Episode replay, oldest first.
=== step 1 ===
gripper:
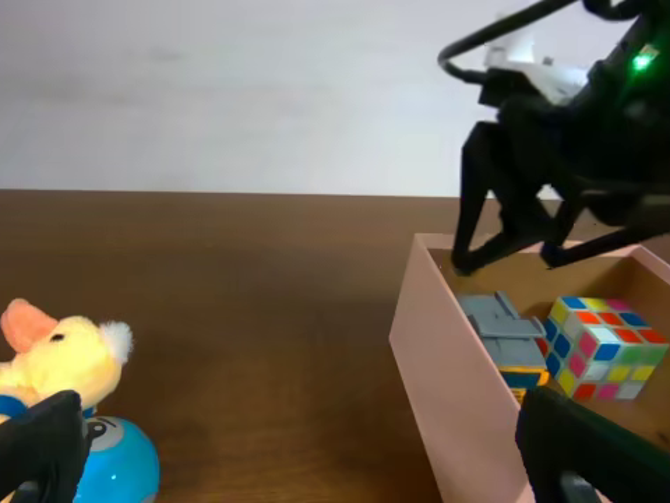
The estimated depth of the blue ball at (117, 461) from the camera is 203 millimeters.
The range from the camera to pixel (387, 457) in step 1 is 292 millimeters.
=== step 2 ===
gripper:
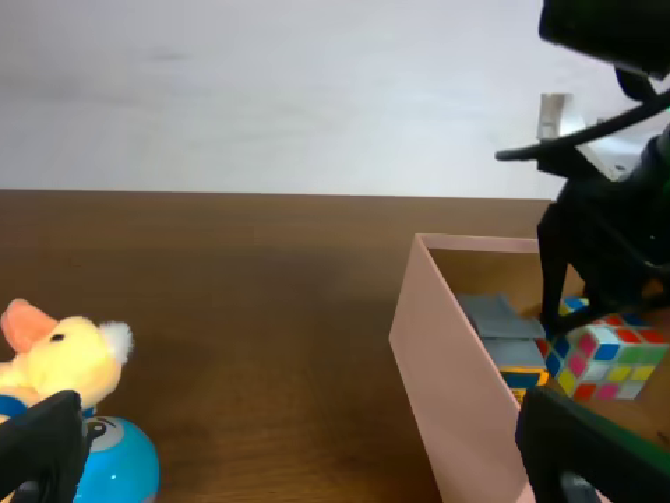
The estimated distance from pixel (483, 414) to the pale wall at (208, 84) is 479 millimeters.
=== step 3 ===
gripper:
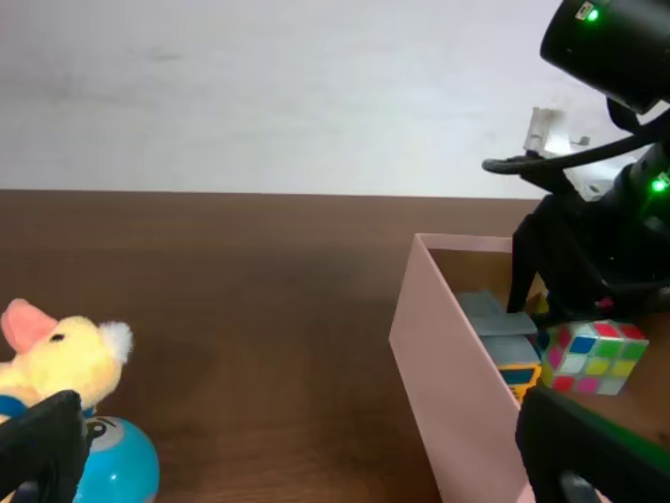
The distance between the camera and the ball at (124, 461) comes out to 205 millimeters.
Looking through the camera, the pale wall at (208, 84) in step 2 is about 544 millimeters away.
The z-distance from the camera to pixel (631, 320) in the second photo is 362 millimeters.
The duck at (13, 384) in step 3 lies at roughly 212 millimeters from the camera.
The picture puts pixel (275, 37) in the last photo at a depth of 537 millimeters.
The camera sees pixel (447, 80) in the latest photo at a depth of 611 millimeters.
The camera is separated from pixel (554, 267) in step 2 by 283 millimeters.
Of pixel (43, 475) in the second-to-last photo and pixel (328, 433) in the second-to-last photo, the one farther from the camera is pixel (328, 433) in the second-to-last photo.
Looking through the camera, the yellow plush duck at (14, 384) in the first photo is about 213 millimeters away.
